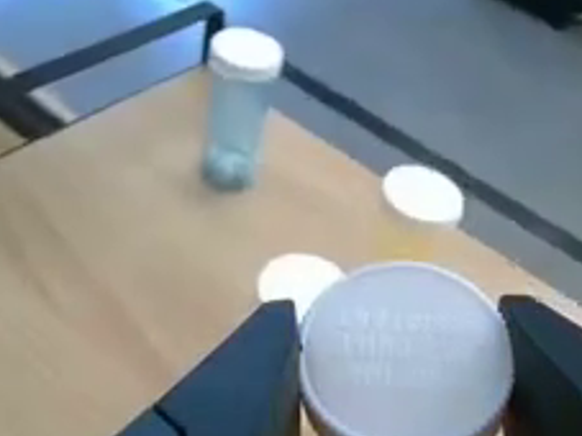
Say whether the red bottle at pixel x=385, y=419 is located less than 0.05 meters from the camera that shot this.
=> no
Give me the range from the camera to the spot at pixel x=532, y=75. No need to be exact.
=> Maybe 2.4 meters.
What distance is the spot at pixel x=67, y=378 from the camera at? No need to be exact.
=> Somewhere near 0.3 meters.
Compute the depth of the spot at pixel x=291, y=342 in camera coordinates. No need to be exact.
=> Somewhere near 0.1 meters.
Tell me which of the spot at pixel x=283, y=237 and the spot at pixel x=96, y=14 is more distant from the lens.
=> Probably the spot at pixel x=96, y=14.
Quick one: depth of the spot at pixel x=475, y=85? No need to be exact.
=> Somewhere near 2.3 meters.
